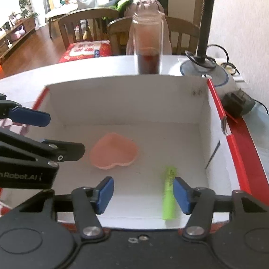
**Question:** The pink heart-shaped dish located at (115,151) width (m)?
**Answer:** Somewhere near 0.081 m.

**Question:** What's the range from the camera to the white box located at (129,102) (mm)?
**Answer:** It's about 299 mm away.

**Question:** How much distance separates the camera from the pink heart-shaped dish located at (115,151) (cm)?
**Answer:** That's 27.9 cm.

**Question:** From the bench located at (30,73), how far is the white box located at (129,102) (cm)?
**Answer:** About 45.1 cm.

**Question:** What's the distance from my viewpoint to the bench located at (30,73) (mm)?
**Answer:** I'd say 489 mm.

